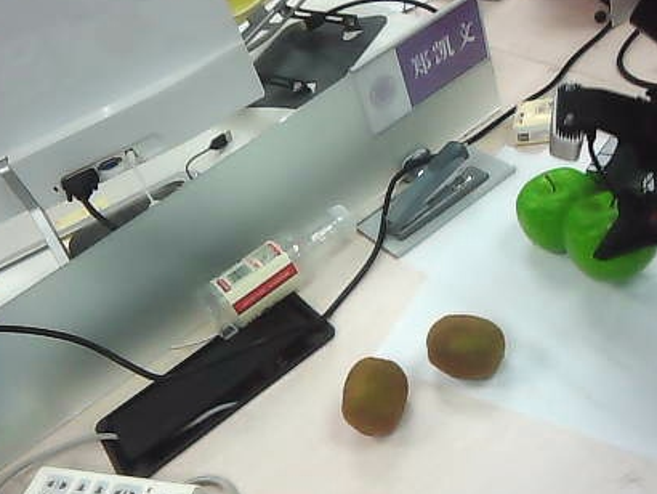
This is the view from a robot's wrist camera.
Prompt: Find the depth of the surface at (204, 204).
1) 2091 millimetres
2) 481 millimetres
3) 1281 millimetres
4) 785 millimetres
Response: 4

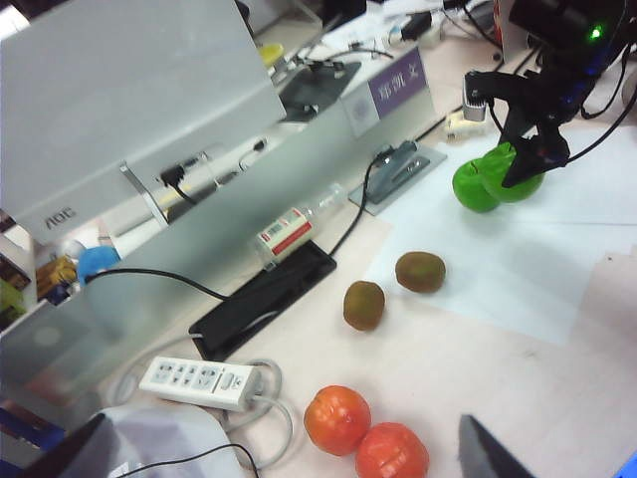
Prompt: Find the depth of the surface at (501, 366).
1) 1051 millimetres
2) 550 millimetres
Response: 2

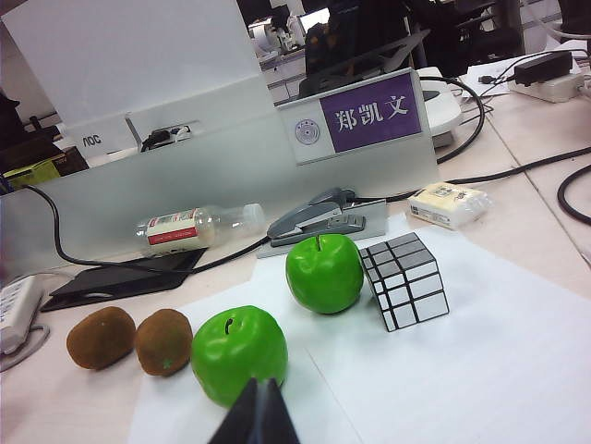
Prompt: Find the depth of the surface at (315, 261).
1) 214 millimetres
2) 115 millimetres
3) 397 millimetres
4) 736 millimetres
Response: 3

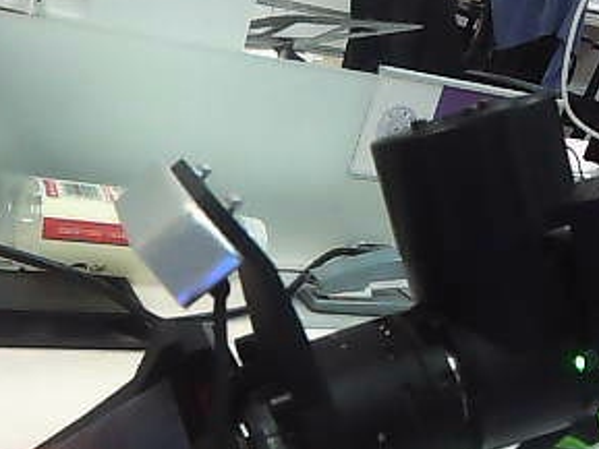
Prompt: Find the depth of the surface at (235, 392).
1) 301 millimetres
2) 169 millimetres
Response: 1

